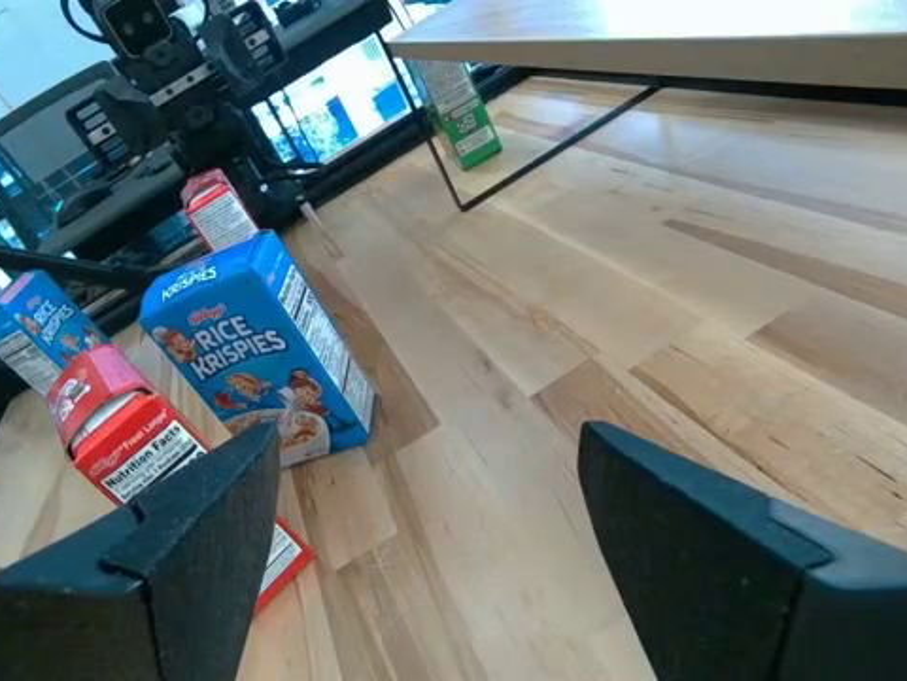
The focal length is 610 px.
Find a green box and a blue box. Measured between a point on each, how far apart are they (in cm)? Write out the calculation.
Green box: at (444, 78), depth ≈ 54.8 cm
Blue box: at (235, 318), depth ≈ 30.5 cm
Difference in the image plane ≈ 26.0 cm
Depth difference = 54.8 - 30.5 = 24.3 cm
Distance = √(difference in the image plane² + depth difference²) = √(26.0² + 24.3²) = 35.6 cm
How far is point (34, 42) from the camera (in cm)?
254.9
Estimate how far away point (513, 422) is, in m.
0.305
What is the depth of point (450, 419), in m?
0.329
